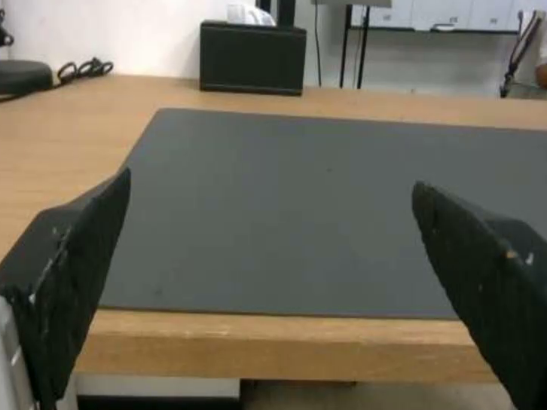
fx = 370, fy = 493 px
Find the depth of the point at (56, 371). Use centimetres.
approximately 8.2 cm
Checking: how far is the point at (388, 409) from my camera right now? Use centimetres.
approximately 123.5 cm
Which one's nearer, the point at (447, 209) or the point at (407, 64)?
the point at (447, 209)
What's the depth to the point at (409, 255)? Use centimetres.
approximately 28.2 cm
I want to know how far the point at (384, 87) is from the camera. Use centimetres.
approximately 318.9 cm
